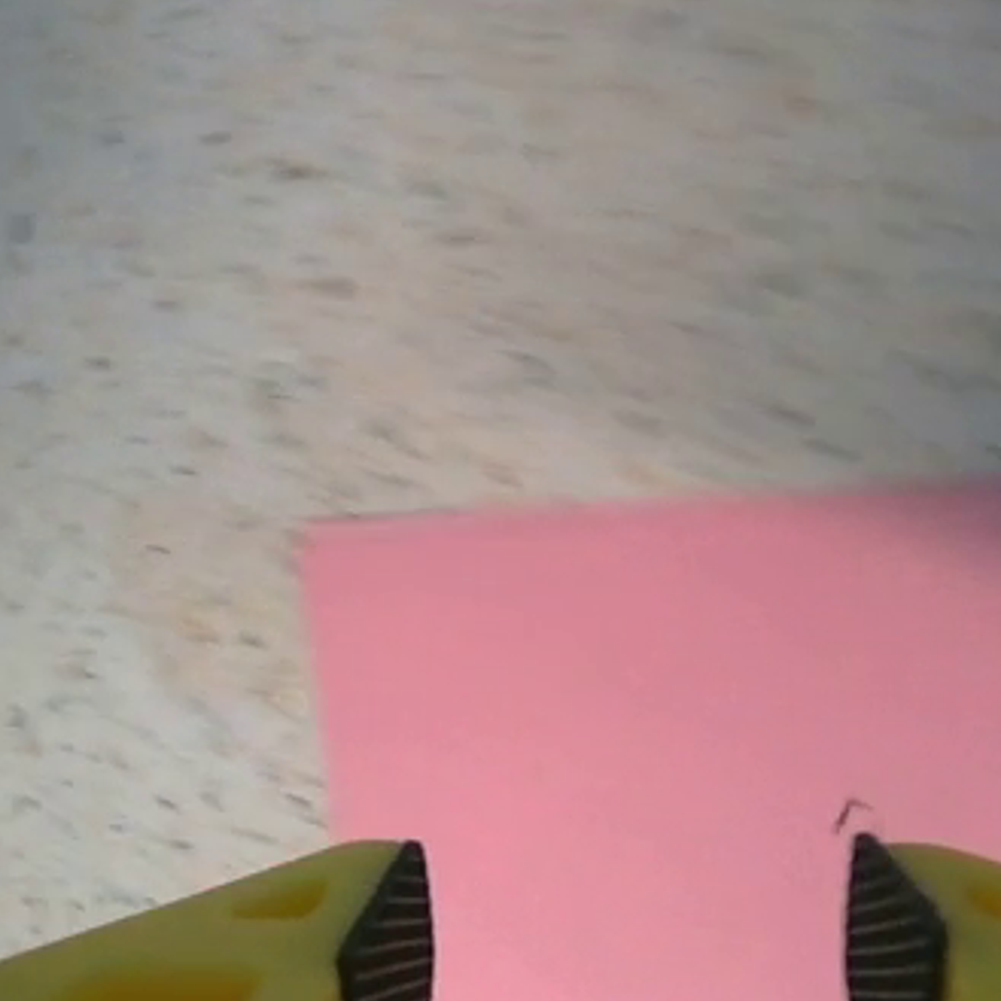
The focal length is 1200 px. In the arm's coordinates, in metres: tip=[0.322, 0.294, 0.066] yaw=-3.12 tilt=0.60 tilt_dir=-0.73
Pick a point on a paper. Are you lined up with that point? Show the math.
Paper: pixel (926, 753)
Spot straight below the gripper: (857, 714)
Gap right in the picture: about 0.008 m
Gap up in the picture: about -0.004 m
Picture right, in the arm's axes = (cos(yaw), sin(yaw)) = (cos(-3.12), sin(-3.12)) = (-1.000, -0.022)
Picture up, in the arm's axes = (-sin(yaw), cos(yaw)) = (0.022, -1.000)
Move = gap right * picture right + gap up * picture up = 0.008 * (-1.000, -0.022) + (-0.004) * (0.022, -1.000) = (-0.008, 0.004) m
New position = tip + move = (0.322, 0.294) + (-0.008, 0.004) = (0.314, 0.298) m
Distance to move = sqrt((-0.008)^2 + 0.004^2) = 0.009 m
Lined up (within 0.02 m)? 0.009 < 0.02, so yes
